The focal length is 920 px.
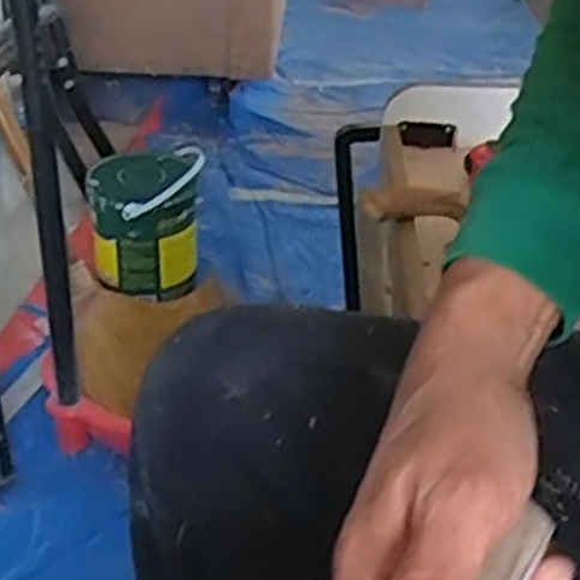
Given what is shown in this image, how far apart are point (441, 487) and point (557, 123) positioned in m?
0.177

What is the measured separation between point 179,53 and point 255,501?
1572mm

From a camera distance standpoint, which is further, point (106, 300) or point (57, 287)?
point (106, 300)

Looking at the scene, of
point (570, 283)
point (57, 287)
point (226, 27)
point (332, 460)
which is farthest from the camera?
point (226, 27)

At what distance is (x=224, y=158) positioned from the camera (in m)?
1.912

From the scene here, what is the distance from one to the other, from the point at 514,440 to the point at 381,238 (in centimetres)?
64.3

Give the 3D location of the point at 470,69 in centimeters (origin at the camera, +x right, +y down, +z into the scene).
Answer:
(48.6, -59.3, 245.0)

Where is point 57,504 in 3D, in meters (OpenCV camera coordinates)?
(-0.275, 0.253, 1.094)

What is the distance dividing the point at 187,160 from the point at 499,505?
1165 millimetres

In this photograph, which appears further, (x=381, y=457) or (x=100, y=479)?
(x=100, y=479)

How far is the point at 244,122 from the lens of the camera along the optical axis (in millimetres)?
2048

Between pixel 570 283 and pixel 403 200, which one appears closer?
pixel 570 283

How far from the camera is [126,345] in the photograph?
1306 mm

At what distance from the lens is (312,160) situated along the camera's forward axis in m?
1.925

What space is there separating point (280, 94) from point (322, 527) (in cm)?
180.6

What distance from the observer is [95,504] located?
1.095 meters

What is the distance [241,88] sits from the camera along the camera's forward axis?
6.889 ft

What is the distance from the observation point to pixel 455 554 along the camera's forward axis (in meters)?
0.298

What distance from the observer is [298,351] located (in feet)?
1.620

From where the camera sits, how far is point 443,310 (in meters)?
0.373

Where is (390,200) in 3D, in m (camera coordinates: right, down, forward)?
(0.095, -0.085, 0.867)

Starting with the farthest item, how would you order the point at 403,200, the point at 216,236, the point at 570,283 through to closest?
the point at 216,236 > the point at 403,200 > the point at 570,283

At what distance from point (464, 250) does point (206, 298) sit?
112.4cm
